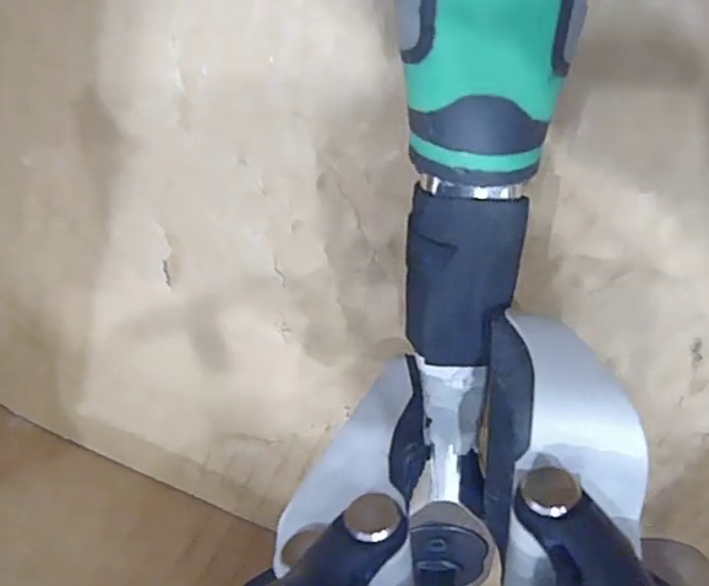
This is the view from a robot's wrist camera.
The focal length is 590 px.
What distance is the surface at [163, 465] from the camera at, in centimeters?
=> 21.4 cm
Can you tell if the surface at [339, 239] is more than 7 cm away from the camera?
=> Yes
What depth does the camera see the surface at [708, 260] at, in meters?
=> 0.122 m
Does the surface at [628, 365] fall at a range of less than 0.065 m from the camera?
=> No
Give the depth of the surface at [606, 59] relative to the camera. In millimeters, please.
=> 111 mm
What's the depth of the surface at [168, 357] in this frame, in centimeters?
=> 18.9 cm
